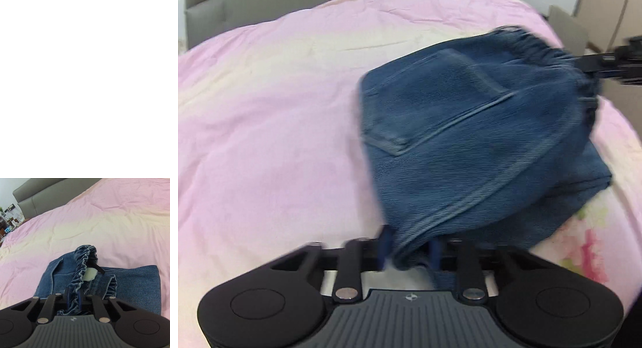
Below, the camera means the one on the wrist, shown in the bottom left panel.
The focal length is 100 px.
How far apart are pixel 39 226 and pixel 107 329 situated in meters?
0.746

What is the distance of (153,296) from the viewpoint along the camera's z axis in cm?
19.6

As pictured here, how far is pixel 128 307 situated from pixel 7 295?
525 mm

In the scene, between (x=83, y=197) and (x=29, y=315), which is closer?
(x=29, y=315)

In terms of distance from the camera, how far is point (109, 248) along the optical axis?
347 millimetres

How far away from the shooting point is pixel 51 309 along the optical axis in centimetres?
6.6

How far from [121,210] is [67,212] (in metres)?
0.360

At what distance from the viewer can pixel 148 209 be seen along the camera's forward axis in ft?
1.253

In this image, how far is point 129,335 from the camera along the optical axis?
1.63 inches

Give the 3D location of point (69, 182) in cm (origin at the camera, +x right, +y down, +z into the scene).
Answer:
(-11.9, -75.3, 74.8)

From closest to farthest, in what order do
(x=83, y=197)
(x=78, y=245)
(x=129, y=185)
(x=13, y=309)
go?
1. (x=13, y=309)
2. (x=78, y=245)
3. (x=129, y=185)
4. (x=83, y=197)

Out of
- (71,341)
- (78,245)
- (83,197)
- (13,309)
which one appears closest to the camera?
(71,341)

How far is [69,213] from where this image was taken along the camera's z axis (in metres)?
0.613

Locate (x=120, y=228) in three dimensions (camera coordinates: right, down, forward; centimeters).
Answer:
(14.6, -13.7, 38.3)

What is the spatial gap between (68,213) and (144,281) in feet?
1.962

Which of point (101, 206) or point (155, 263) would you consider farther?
point (101, 206)

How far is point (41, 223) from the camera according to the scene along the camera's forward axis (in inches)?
26.62

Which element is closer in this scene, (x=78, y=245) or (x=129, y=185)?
(x=78, y=245)

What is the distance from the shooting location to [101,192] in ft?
1.850

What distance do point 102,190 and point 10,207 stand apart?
1.491m

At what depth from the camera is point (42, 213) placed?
0.975 metres

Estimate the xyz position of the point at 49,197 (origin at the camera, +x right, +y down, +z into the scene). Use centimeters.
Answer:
(-34.8, -68.6, 86.6)

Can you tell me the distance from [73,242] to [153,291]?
348mm
